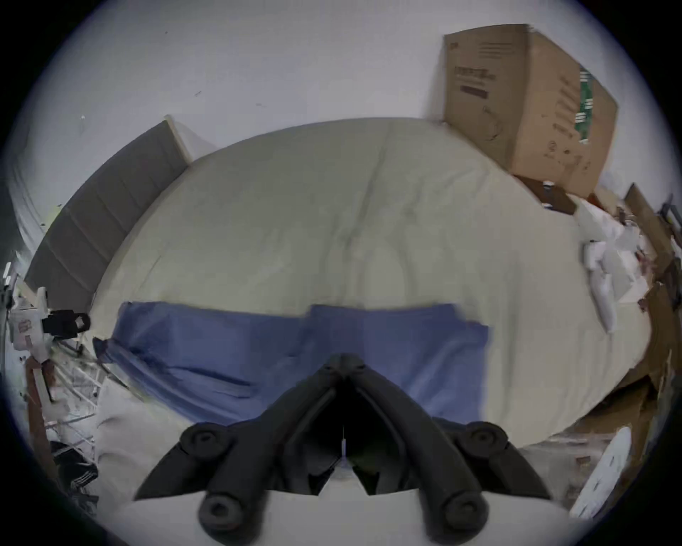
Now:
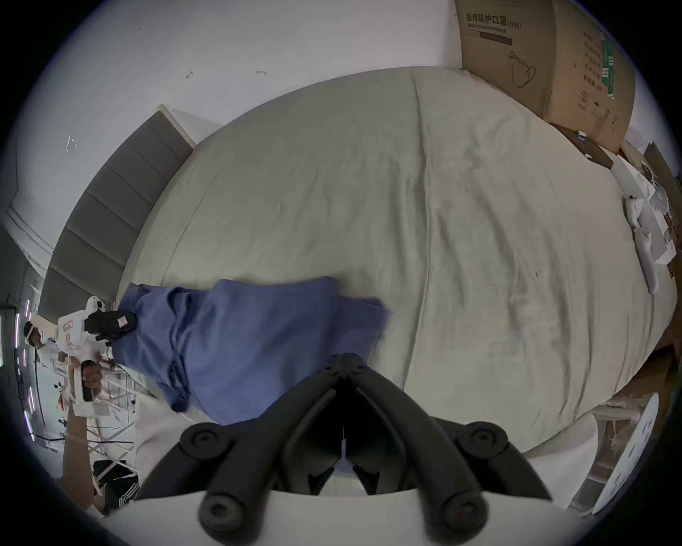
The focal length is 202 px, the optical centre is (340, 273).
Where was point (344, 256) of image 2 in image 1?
[278, 290]
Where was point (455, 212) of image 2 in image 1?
[375, 263]
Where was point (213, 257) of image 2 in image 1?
[185, 274]
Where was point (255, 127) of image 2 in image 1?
[244, 159]
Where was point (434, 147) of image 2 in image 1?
[378, 202]
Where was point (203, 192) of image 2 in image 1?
[188, 213]
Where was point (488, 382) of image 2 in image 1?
hidden
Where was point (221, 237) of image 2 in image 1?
[194, 258]
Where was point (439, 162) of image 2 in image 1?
[376, 217]
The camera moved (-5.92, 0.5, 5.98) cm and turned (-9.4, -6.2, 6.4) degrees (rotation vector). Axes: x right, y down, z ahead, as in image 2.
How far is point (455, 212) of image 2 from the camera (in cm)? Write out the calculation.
Match in image 1: (375, 263)
Lens distortion: too large to triangulate
Depth ≈ 19.9 cm
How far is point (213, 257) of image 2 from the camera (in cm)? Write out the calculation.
Match in image 1: (185, 274)
Lens distortion: too large to triangulate
Depth ≈ 28.4 cm
